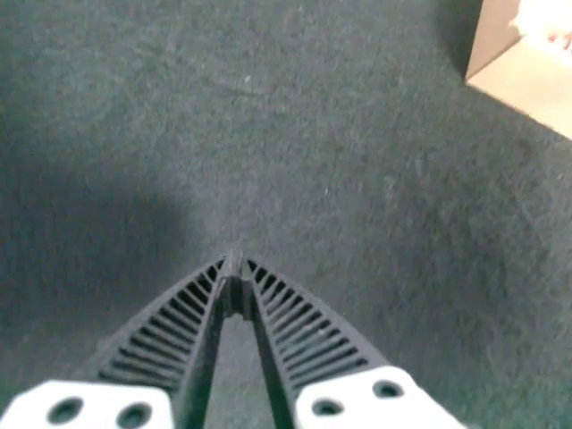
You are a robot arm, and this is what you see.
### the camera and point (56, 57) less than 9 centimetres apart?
No.

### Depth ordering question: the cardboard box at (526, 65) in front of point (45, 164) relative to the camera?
No.

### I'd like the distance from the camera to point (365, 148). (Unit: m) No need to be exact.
0.18 metres.

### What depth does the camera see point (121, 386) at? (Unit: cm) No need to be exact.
7 centimetres.

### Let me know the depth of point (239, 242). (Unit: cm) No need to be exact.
16 centimetres.

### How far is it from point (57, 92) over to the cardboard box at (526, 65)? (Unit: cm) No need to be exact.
20 centimetres.

